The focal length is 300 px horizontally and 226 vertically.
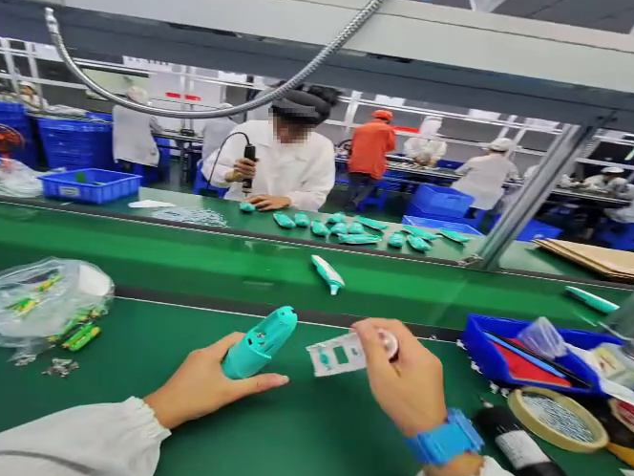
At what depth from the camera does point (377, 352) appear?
0.266 meters

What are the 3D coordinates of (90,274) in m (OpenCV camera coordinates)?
(-0.290, 0.063, 0.350)

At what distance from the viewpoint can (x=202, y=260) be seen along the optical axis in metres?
1.128

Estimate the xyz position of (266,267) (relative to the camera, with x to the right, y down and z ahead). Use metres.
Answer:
(-0.199, 0.153, 1.137)

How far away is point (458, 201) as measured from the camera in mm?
3353

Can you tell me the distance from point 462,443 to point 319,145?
115.7cm

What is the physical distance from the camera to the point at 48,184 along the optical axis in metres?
0.726

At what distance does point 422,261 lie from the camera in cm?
86.1

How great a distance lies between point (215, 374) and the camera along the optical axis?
264 mm

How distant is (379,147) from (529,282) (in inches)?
111.33

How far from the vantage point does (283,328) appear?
0.245 metres

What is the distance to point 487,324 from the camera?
468 mm

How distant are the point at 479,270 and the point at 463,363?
46.6 centimetres

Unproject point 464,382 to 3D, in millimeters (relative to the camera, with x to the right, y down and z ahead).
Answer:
(187, 247, 406)

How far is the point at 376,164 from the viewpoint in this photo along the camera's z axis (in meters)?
3.379

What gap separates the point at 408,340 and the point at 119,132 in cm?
372.7
